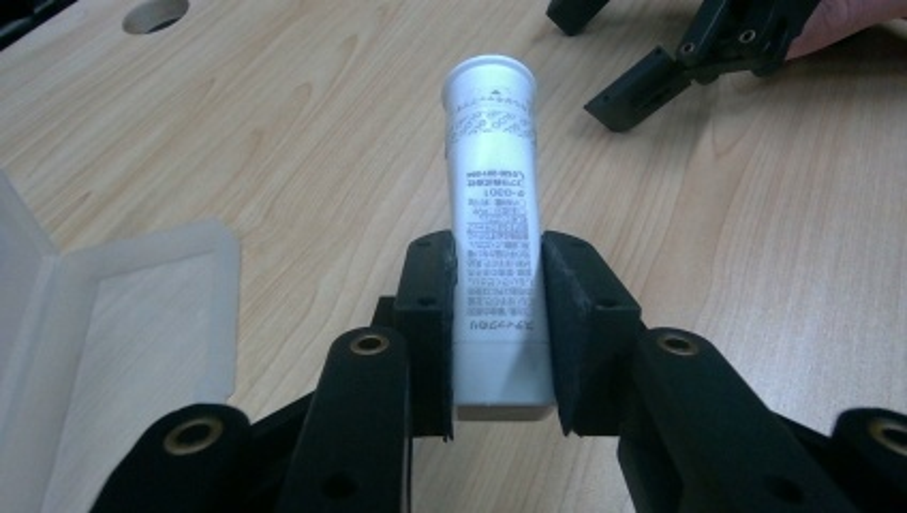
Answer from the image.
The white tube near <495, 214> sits 10cm from the camera.
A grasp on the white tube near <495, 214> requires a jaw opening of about 2cm.
